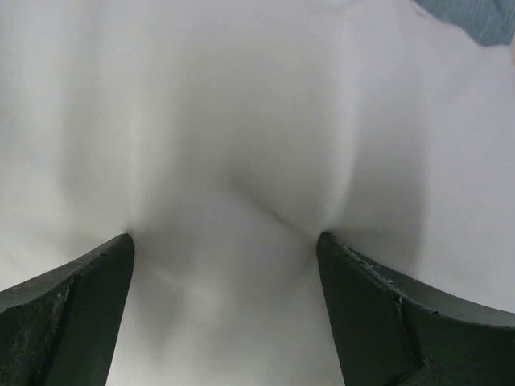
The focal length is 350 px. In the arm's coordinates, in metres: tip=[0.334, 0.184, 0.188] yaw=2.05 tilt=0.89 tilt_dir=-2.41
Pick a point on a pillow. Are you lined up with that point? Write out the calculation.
Pillow: pixel (232, 121)
Where the gripper would land if lowered straight down: (228, 242)
Offset right in the picture ≈ 0.001 m
Offset up in the picture ≈ 0.052 m
Picture right, in the arm's axes = (cos(yaw), sin(yaw)) = (cos(2.05), sin(2.05)) = (-0.461, 0.887)
Picture up, in the arm's axes = (-sin(yaw), cos(yaw)) = (-0.887, -0.461)
Move = offset right × picture right + offset up × picture up = 0.001 × (-0.461, 0.887) + 0.052 × (-0.887, -0.461) = (-0.047, -0.023) m
New position = tip + move = (0.334, 0.184) + (-0.047, -0.023) = (0.287, 0.161) m
Distance to move = √((-0.047)² + (-0.023)²) = 0.052 m
Lined up (within 0.02 m)? 0.052 ≥ 0.02, so no
